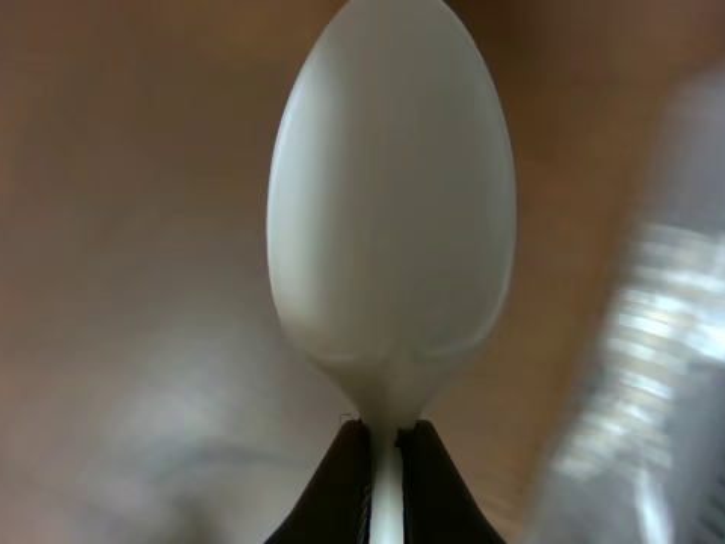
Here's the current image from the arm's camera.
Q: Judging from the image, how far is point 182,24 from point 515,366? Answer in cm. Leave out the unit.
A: 25.5
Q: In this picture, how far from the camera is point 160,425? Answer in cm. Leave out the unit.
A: 26.2
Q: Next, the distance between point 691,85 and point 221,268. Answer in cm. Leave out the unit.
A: 28.7
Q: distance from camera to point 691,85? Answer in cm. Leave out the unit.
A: 27.7
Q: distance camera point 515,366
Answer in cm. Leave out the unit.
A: 27.9
